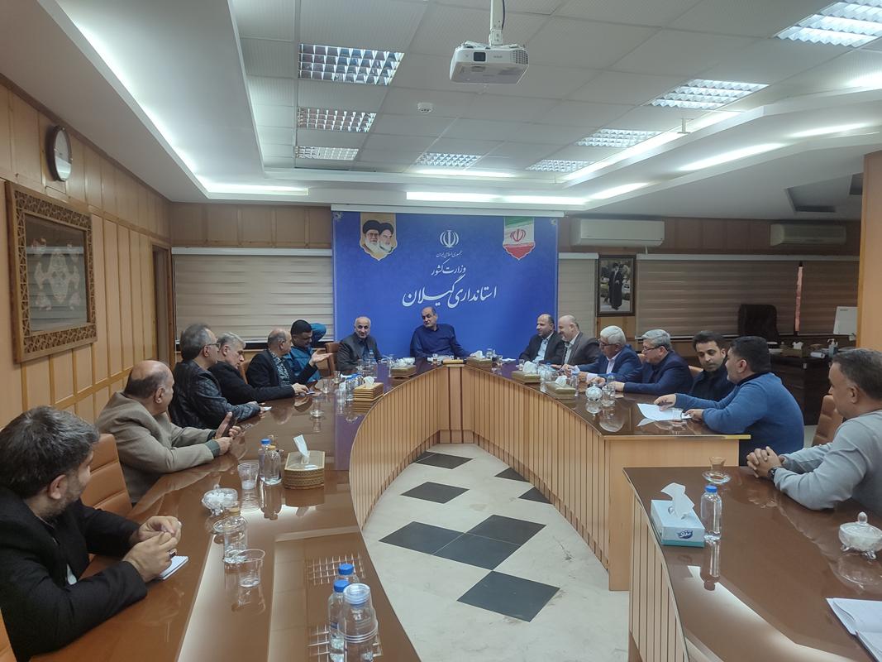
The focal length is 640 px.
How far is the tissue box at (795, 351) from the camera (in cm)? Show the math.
Endpoints: (781, 350), (809, 353)
True size ≈ 34.5 cm
Size in pixels = √((809 - 781)² + (353 - 350)²) = 28 px
Distance = focal length · true size / size in pixels = 640 · 34.5 / 28 = 788.6 cm
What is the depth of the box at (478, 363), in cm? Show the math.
Endpoints: (464, 360), (492, 364)
True size ≈ 29.5 cm
Size in pixels = √((492 - 464)² + (364 - 360)²) = 28 px
Distance = focal length · true size / size in pixels = 640 · 29.5 / 28 = 674.3 cm
